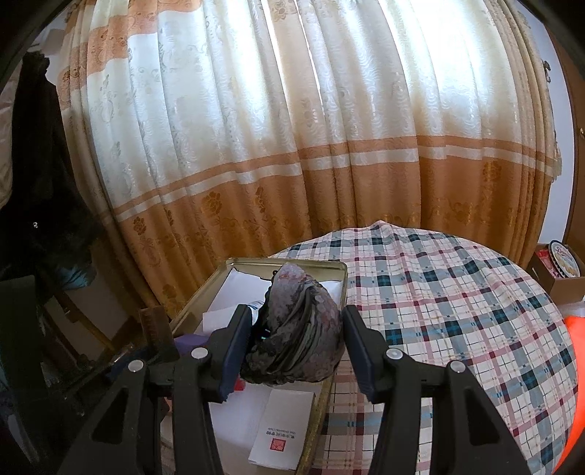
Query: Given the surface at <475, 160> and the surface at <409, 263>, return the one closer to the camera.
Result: surface at <409, 263>
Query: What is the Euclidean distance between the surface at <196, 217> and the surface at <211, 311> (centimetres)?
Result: 48
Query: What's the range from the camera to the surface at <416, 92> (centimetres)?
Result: 42
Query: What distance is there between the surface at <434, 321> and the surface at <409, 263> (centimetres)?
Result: 12
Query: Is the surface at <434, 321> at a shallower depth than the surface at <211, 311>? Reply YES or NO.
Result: YES
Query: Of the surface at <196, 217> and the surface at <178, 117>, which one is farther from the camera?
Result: surface at <196, 217>
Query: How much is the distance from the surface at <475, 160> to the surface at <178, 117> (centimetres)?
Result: 92
